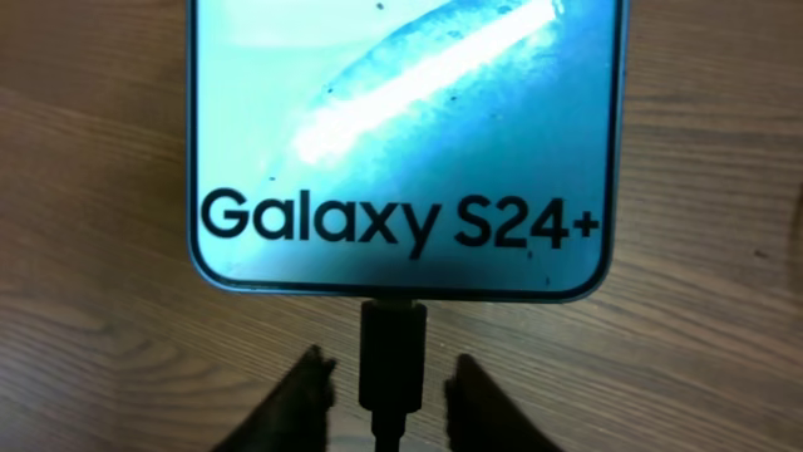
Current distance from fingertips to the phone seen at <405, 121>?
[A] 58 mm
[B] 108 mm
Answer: [A]
